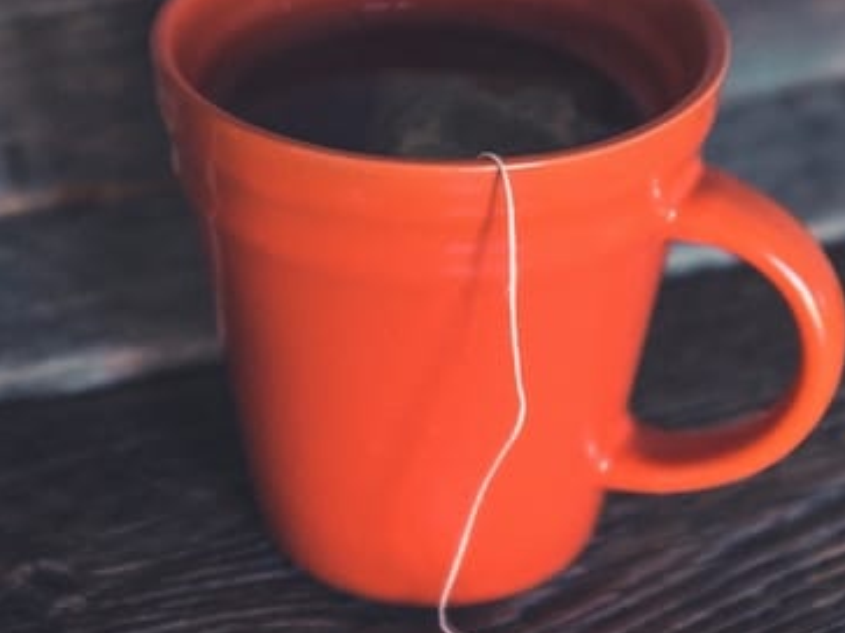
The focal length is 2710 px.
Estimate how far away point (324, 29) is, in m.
0.447
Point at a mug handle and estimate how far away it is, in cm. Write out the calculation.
Location: (815, 336)
Edge pixels: (706, 487), (785, 210)
Span in pixels = √((785 − 706)² + (487 − 210)²) = 288 px
True span ≈ 4.4 cm
Depth = focal length × true span ÷ span in pixels = 2710 × 4.4 ÷ 288 = 41.4 cm
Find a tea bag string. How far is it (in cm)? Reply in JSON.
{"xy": [510, 431], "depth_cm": 41.8}
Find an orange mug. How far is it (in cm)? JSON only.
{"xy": [431, 261], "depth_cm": 39.6}
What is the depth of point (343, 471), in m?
0.428
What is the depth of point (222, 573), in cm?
44.9
